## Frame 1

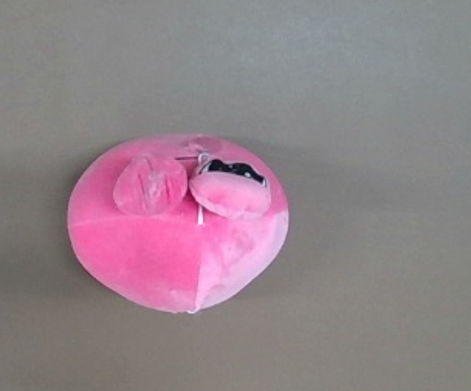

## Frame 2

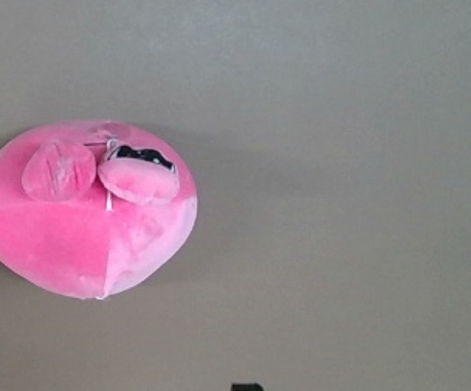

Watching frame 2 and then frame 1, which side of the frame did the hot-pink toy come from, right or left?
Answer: Left
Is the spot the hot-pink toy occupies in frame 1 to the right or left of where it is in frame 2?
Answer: Right
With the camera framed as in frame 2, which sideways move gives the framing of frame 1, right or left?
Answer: Left
